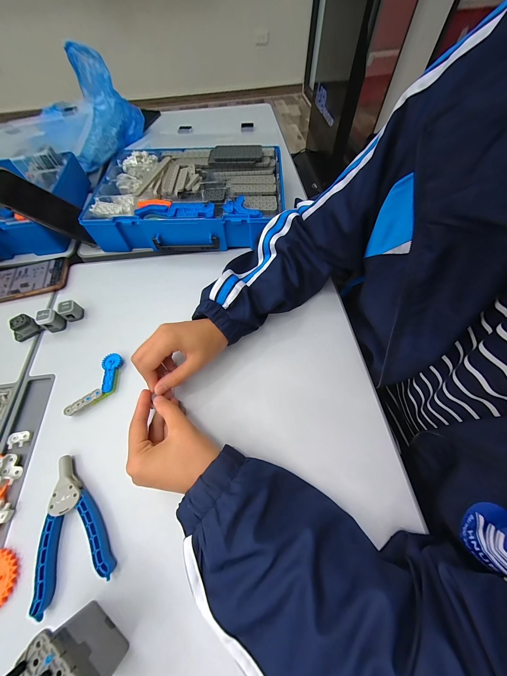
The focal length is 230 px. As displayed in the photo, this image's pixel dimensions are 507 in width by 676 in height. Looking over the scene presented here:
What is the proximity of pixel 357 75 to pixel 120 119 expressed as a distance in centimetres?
112.0

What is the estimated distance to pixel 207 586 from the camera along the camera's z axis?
0.193 m

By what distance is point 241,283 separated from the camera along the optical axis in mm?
303

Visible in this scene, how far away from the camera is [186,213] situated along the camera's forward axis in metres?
0.396

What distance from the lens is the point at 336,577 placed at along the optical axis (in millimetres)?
181

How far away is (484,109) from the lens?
5.44 inches

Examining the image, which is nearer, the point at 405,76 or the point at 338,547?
the point at 338,547

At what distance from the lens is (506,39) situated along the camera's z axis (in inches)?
5.18

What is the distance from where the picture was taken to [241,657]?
0.173 meters

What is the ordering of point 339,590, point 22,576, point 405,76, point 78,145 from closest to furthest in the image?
point 339,590 < point 22,576 < point 78,145 < point 405,76

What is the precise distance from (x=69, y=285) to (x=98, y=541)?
1.266ft

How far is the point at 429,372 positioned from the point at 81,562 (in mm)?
419

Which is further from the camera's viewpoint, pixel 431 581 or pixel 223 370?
pixel 223 370

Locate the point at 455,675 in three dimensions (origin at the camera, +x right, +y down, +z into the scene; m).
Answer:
(0.131, 0.218, 0.146)

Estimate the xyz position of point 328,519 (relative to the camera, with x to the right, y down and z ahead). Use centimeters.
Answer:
(7.3, 17.6, 21.9)

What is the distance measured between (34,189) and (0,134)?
52.7 cm

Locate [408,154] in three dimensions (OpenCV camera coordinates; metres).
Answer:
(0.127, -0.151, 0.185)

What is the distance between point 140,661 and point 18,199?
0.614 m

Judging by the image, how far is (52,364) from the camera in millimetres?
338

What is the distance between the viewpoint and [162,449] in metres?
0.223

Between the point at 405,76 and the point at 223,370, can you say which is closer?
the point at 223,370

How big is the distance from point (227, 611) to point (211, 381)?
21.3cm

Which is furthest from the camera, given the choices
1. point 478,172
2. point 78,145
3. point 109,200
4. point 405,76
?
point 405,76
